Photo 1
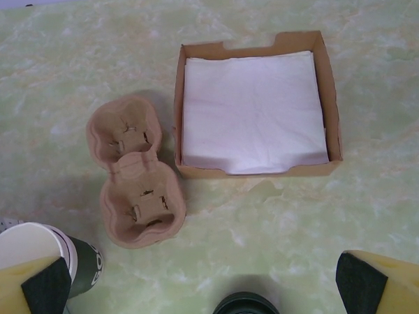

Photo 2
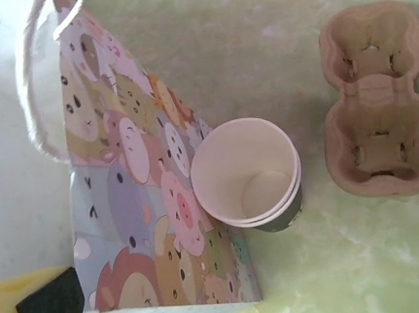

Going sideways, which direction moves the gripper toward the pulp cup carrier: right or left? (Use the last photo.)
right
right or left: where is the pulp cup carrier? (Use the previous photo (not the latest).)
left
